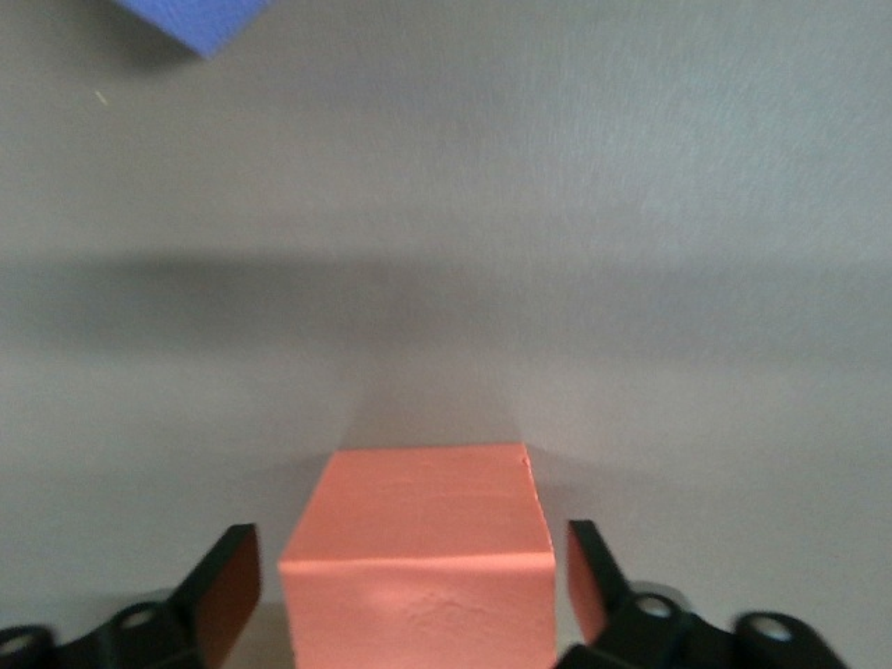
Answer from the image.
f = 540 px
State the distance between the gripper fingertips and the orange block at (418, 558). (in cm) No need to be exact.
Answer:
5 cm
